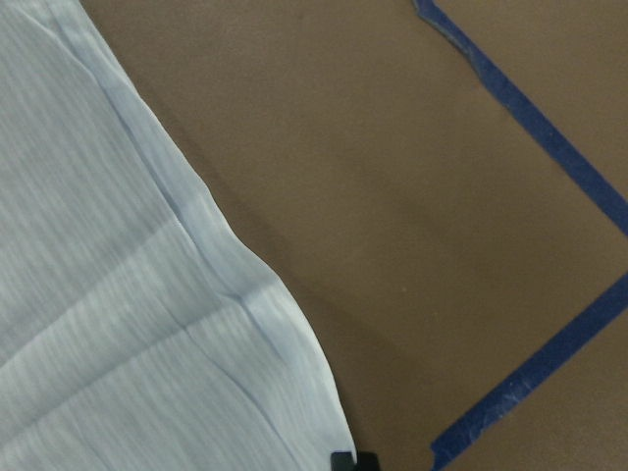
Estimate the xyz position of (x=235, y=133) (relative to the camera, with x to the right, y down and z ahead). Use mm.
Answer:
(-35, -43, 197)

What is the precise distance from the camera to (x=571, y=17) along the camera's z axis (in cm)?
19.5

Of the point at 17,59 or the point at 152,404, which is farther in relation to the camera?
the point at 17,59

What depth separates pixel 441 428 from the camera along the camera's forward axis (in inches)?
6.90

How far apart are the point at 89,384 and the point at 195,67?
14.2 centimetres

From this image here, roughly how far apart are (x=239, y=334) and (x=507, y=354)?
10.6 centimetres

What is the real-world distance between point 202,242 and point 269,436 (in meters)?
0.081

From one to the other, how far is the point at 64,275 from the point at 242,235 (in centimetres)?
7.7

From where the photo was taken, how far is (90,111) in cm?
20.0

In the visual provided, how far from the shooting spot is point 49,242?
19.4cm

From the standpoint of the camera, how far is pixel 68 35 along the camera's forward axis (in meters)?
0.204

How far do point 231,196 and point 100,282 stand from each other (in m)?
0.065

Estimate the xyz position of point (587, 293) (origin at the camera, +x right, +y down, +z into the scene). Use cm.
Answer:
(10.7, 2.4, 17.9)

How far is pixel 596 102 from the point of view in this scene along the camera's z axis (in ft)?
0.620

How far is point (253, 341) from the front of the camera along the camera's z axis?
0.180 m

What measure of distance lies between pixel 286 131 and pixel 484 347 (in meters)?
0.120

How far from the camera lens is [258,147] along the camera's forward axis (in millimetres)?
195

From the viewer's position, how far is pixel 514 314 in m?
0.180

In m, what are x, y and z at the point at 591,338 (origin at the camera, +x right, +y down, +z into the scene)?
(0.107, 0.041, 0.176)

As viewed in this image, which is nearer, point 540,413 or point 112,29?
point 540,413
